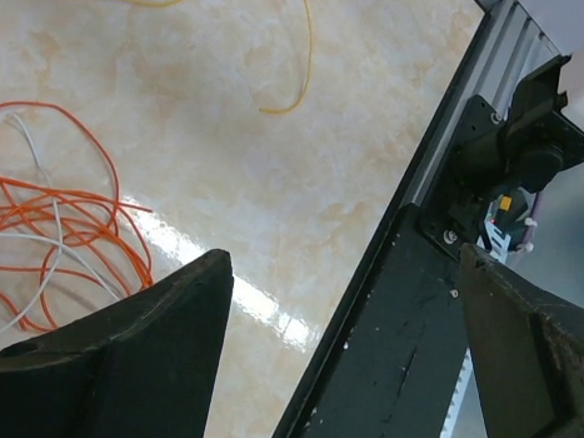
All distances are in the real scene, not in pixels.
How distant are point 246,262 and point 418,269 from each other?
0.534ft

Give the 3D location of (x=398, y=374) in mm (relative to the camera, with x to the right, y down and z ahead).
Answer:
(87, 127, 396)

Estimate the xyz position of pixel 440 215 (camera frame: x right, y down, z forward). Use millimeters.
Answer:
(142, -3, 454)

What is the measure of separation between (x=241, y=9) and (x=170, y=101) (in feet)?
0.376

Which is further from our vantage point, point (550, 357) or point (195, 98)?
point (195, 98)

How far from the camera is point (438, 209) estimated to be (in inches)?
17.88

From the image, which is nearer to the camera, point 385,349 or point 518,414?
point 518,414

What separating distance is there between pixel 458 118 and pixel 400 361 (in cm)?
26.7

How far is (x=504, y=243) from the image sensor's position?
0.504 m

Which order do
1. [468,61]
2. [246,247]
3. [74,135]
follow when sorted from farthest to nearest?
[468,61]
[246,247]
[74,135]

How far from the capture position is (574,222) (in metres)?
0.573

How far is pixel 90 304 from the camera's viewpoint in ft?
1.013

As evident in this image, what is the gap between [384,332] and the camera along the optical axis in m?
0.401

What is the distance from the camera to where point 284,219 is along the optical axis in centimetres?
38.6

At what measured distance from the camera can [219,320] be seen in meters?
0.139

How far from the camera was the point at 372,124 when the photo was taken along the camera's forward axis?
0.454m

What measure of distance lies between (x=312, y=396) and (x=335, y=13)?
347 mm

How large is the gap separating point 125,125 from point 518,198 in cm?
41.3

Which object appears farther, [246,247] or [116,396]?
[246,247]

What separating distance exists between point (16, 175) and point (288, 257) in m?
0.186

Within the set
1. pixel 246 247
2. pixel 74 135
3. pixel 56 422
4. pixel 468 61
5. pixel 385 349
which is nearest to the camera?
pixel 56 422

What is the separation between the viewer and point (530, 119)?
371 mm

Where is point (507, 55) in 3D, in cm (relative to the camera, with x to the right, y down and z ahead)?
(27.6, -21.0, 59.4)
